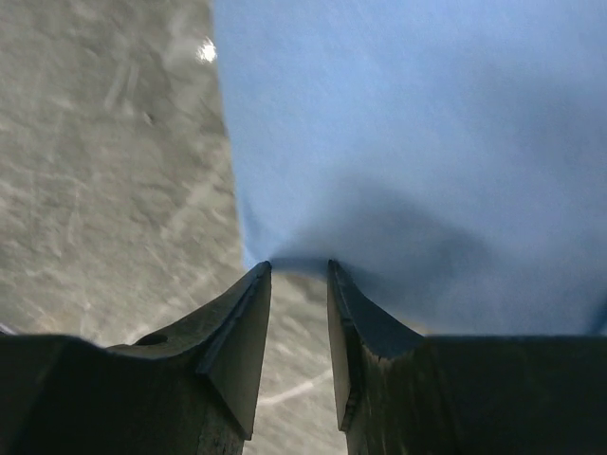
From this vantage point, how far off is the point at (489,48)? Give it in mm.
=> 100
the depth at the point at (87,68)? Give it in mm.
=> 152
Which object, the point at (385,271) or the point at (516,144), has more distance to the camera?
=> point at (385,271)
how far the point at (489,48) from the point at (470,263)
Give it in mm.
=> 70
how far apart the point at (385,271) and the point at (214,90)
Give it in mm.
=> 93
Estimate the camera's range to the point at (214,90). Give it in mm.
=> 134
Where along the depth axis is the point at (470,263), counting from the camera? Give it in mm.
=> 132
